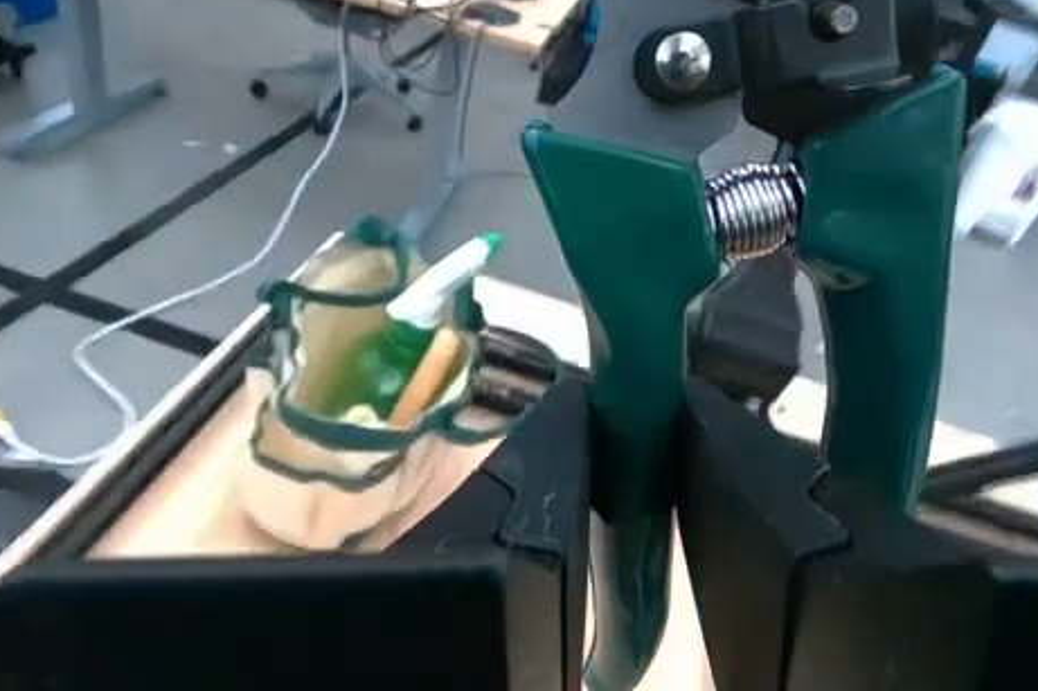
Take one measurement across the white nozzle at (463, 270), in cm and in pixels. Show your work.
Actual span ≈ 8.9 cm
Endpoints: (406, 320), (501, 237)
Apparent span = √((501 - 406)² + (320 - 237)²) = 126 px
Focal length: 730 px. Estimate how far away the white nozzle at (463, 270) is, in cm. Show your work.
Distance = focal length · actual span / apparent span = 730 · 8.9 / 126 = 51.6 cm
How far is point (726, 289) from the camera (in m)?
0.524
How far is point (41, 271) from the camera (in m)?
1.831
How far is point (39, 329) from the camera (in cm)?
166.8
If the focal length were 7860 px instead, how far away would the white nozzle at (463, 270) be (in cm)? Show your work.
Distance = focal length · actual span / apparent span = 7860 · 8.9 / 126 = 555.2 cm
